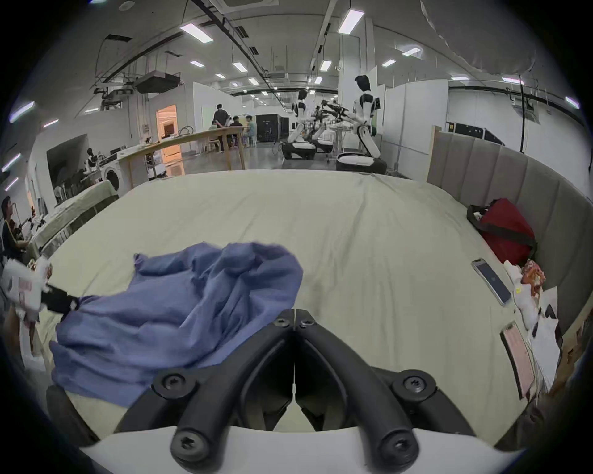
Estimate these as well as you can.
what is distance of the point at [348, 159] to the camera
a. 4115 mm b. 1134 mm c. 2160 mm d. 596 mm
c
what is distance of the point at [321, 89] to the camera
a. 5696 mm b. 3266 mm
a
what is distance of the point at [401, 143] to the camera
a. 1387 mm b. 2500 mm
b
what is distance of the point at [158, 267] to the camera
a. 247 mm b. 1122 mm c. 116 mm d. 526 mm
a
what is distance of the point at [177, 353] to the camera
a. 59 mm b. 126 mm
b
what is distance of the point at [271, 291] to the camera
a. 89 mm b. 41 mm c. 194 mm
c
